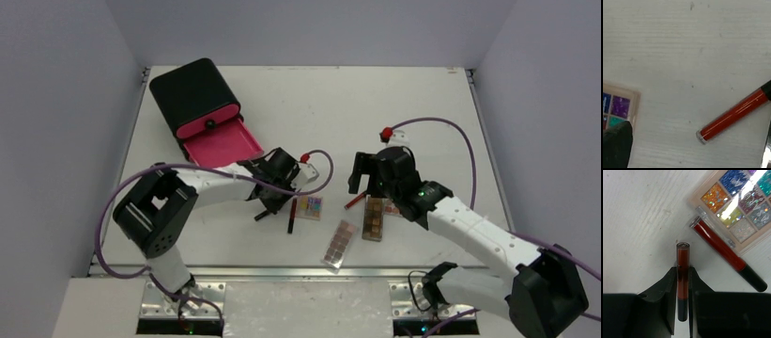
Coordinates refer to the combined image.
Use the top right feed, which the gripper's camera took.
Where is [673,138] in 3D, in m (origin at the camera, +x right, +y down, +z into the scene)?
(-0.011, 0.047, 0.275)

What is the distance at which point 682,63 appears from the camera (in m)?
0.271

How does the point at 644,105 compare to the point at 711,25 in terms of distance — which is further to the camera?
the point at 644,105

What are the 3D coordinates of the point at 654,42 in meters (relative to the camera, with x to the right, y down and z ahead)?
(-0.028, -0.037, 0.280)

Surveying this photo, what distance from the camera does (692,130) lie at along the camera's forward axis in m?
0.269

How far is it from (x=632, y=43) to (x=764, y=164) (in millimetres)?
154

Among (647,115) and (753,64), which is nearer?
(753,64)

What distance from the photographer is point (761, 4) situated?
24.6 cm

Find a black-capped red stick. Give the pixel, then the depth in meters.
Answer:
(756, 101), 0.240 meters

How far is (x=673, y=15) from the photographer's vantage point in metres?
0.273

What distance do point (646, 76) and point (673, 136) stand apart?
0.058 metres

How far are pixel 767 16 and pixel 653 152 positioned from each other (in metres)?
0.152

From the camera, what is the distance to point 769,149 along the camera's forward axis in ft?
0.794

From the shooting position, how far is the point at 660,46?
27.8cm

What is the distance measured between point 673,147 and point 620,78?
79mm

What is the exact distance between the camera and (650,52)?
28.1cm

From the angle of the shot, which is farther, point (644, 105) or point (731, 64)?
point (644, 105)

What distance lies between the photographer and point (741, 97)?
25.3 centimetres
